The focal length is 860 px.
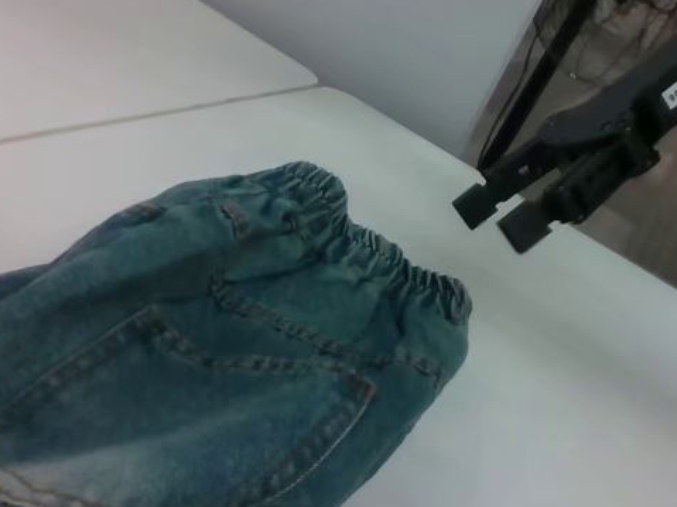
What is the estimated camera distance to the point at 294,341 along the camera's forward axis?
40.3 cm

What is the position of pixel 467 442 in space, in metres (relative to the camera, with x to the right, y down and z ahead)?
(0.063, 0.093, 0.418)

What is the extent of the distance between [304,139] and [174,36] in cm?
16.9

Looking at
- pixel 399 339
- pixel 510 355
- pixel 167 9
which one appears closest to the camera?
pixel 399 339

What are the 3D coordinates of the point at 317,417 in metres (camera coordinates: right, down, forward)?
(-0.009, 0.067, 0.351)

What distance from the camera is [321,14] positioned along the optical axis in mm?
839

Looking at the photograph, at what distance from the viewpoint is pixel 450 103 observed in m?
0.821

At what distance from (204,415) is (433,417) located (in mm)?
132

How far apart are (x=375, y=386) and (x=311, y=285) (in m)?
0.081

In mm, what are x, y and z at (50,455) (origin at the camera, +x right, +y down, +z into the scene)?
(-98, 69, 297)

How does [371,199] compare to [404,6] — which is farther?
[404,6]

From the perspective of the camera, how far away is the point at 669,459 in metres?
0.483

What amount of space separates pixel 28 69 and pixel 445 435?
0.364 metres

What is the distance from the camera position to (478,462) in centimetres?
40.8

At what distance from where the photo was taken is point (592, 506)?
416 mm

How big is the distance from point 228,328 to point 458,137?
0.487m

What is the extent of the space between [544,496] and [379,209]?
0.863ft

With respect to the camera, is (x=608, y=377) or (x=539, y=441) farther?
(x=608, y=377)

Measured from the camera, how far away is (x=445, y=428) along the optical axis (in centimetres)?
42.1

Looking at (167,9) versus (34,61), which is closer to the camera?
(34,61)

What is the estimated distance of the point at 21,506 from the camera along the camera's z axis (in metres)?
0.274

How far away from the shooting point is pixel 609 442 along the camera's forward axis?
0.472 m

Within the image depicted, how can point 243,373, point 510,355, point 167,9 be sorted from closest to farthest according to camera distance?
1. point 243,373
2. point 510,355
3. point 167,9
